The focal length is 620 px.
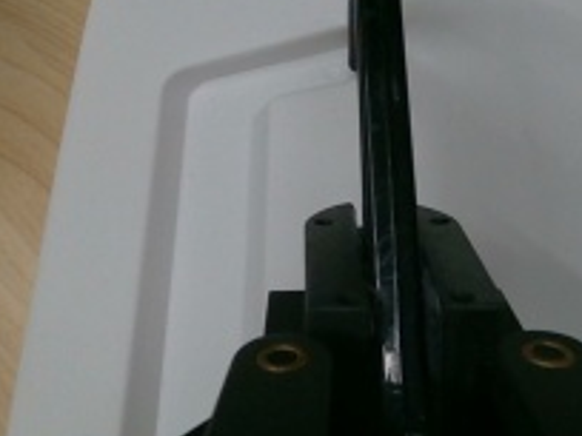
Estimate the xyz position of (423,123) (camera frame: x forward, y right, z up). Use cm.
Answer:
(16.6, 3.6, 2.5)

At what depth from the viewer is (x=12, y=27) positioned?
0.792 feet

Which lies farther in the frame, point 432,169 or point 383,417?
point 432,169

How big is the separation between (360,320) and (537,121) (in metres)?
0.103

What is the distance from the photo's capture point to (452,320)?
0.240 feet

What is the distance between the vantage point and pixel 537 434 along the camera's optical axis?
5.9cm

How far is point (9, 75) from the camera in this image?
0.768ft

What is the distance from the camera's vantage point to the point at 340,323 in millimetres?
76

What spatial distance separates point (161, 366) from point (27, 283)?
0.065 m

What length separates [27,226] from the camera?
0.211m

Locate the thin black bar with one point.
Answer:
[380, 84]

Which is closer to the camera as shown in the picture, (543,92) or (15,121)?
(543,92)

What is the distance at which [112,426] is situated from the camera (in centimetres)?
15.4

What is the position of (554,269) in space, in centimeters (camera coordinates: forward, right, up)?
(13.0, 5.7, -1.1)

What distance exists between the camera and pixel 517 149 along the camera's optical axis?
6.00 inches

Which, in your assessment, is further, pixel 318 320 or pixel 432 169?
pixel 432 169

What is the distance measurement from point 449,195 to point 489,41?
0.155 feet
